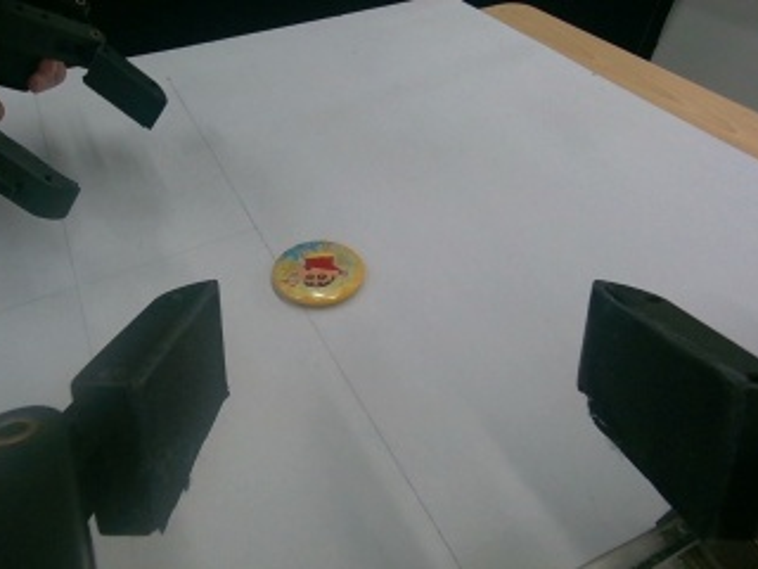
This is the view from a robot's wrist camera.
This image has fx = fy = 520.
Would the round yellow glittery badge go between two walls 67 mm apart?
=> yes
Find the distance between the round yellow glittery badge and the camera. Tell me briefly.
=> Estimated at 242 mm.
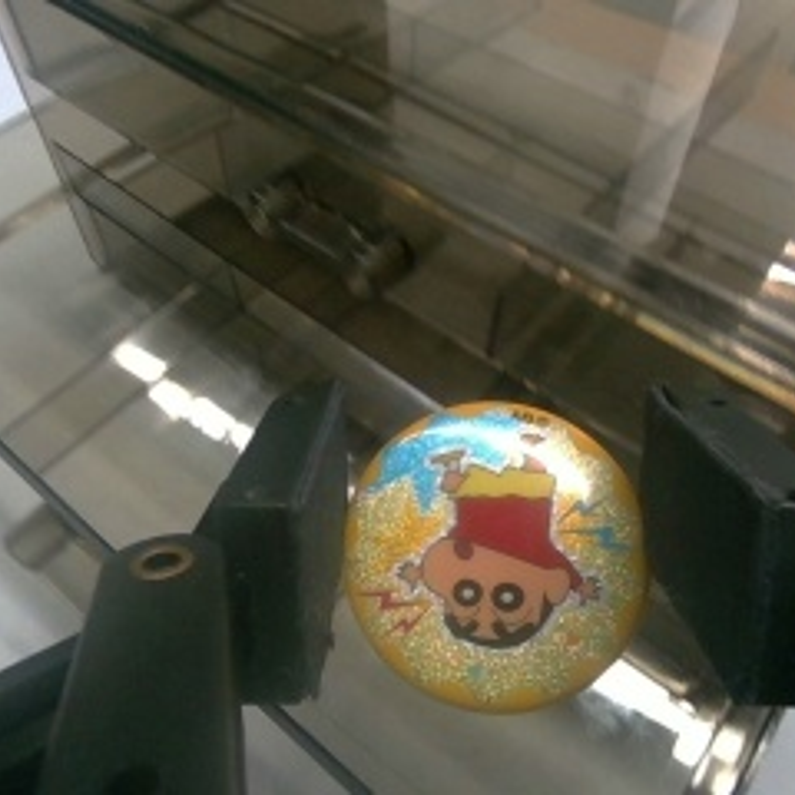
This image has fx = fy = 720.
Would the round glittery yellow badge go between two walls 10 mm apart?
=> no
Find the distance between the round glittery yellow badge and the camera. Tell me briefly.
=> Estimated at 83 mm.
